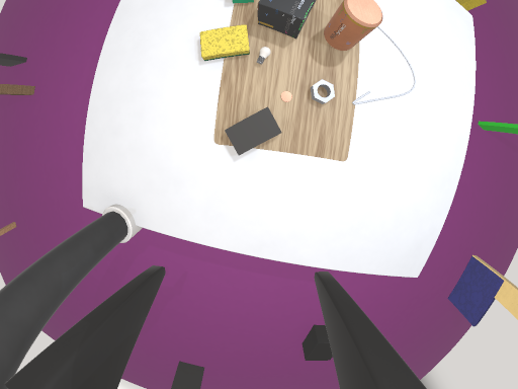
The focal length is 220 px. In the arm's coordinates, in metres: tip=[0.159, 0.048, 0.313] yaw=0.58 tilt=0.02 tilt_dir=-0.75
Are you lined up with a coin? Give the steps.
Coin: pixel (286, 96)
Where the gripper would land: (253, 169)
Offset right in the image ≈ 0.059 m
Offset up in the image ≈ 0.135 m
Image right, in the arm's axes = (cos(yaw), sin(yaw)) = (cos(0.58), sin(0.58)) = (0.836, 0.548)
Image up, in the arm's axes = (-sin(yaw), cos(yaw)) = (-0.548, 0.836)
Move = offset right × image right + offset up × image up = 0.059 × (0.836, 0.548) + 0.135 × (-0.548, 0.836) = (-0.025, 0.145) m
Goal = tip + move = (0.159, 0.048) + (-0.025, 0.145) = (0.134, 0.193) m
Length of the move = √((-0.025)² + 0.145²) = 0.147 m
Lined up (within 0.02 m)? 0.147 ≥ 0.02, so no
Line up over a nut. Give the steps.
Nut: pixel (326, 87)
Where the gripper would land: (253, 169)
Offset right in the image ≈ 0.130 m
Offset up in the image ≈ 0.157 m
Image right, in the arm's axes = (cos(yaw), sin(yaw)) = (cos(0.58), sin(0.58)) = (0.836, 0.548)
Image up, in the arm's axes = (-sin(yaw), cos(yaw)) = (-0.548, 0.836)
Move = offset right × image right + offset up × image up = 0.130 × (0.836, 0.548) + 0.157 × (-0.548, 0.836) = (0.023, 0.202) m
Goal = tip + move = (0.159, 0.048) + (0.023, 0.202) = (0.182, 0.250) m
Length of the move = √(0.023² + 0.202²) = 0.203 m
Lined up before moving (within 0.02 m)? 0.203 ≥ 0.02, so no
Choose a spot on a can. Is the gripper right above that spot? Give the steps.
Can: pixel (352, 23)
Where the gripper would land: (253, 169)
Offset right in the image ≈ 0.145 m
Offset up in the image ≈ 0.246 m
Image right, in the arm's axes = (cos(yaw), sin(yaw)) = (cos(0.58), sin(0.58)) = (0.836, 0.548)
Image up, in the arm's axes = (-sin(yaw), cos(yaw)) = (-0.548, 0.836)
Move = offset right × image right + offset up × image up = 0.145 × (0.836, 0.548) + 0.246 × (-0.548, 0.836) = (-0.014, 0.285) m
Goal = tip + move = (0.159, 0.048) + (-0.014, 0.285) = (0.145, 0.333) m
Length of the move = √((-0.014)² + 0.285²) = 0.285 m
Lined up (within 0.02 m)? 0.285 ≥ 0.02, so no
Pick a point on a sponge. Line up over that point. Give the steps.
Sponge: pixel (225, 43)
Where the gripper would land: (253, 169)
Offset right in the image ≈ -0.052 m
Offset up in the image ≈ 0.233 m
Image right, in the arm's axes = (cos(yaw), sin(yaw)) = (cos(0.58), sin(0.58)) = (0.836, 0.548)
Image up, in the arm's axes = (-sin(yaw), cos(yaw)) = (-0.548, 0.836)
Move = offset right × image right + offset up × image up = -0.052 × (0.836, 0.548) + 0.233 × (-0.548, 0.836) = (-0.171, 0.166) m
Goal = tip + move = (0.159, 0.048) + (-0.171, 0.166) = (-0.012, 0.214) m
Length of the move = √((-0.171)² + 0.166²) = 0.238 m
Lined up before moving (within 0.02 m)? 0.238 ≥ 0.02, so no
